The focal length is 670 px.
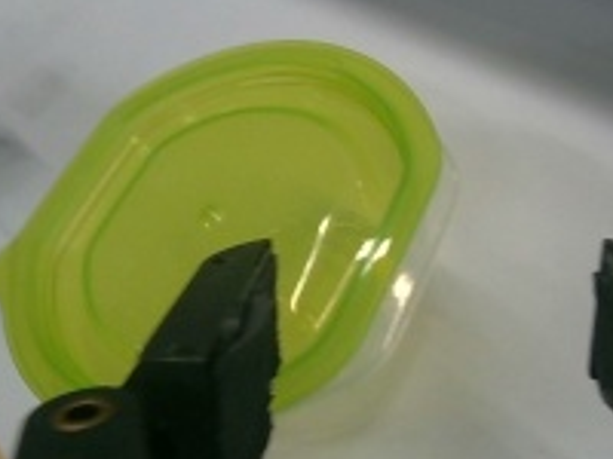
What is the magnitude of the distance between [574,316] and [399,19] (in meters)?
0.143

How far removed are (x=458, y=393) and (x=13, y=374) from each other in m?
0.160

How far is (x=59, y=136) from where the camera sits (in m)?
0.310

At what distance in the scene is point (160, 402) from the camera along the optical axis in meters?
0.071

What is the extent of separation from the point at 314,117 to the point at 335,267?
46 millimetres

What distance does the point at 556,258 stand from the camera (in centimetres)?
18.1

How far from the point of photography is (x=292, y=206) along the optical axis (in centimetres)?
16.3

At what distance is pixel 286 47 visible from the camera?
7.10 inches

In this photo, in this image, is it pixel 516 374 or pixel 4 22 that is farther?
pixel 4 22

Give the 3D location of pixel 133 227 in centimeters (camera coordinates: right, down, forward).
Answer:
(-4.4, 0.0, 17.7)

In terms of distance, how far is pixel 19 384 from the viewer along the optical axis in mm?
241

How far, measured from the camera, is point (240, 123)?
18.1cm

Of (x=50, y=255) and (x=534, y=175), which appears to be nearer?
(x=50, y=255)

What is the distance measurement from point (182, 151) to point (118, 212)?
23mm

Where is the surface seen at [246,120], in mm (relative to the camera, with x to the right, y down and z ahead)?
(-15, -29, 180)

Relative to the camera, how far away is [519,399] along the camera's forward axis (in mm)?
166

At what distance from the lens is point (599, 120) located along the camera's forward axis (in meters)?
0.199

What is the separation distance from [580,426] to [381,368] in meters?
0.056

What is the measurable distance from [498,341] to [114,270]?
102mm

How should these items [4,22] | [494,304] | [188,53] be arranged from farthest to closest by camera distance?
[4,22]
[188,53]
[494,304]

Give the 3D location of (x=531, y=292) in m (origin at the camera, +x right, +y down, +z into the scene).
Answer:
(0.063, 0.017, 0.180)

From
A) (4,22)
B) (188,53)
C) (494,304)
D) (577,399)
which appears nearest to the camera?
(577,399)

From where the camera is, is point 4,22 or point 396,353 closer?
point 396,353
